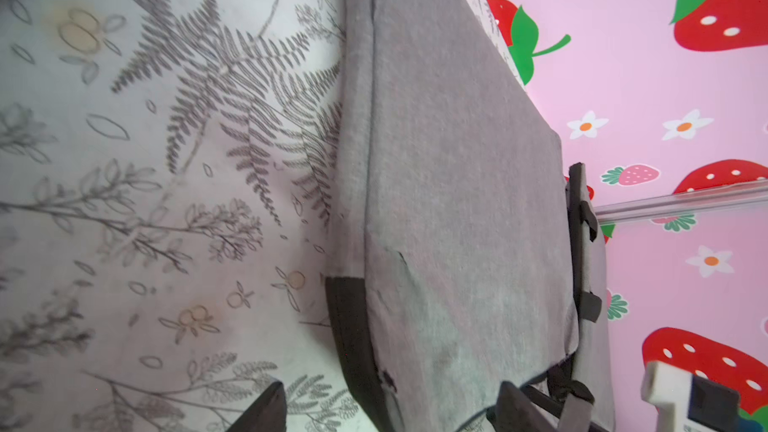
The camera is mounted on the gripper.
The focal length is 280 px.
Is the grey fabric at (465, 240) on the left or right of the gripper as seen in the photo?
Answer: Right
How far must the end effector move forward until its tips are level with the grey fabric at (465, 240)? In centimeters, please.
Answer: 9.8 centimetres
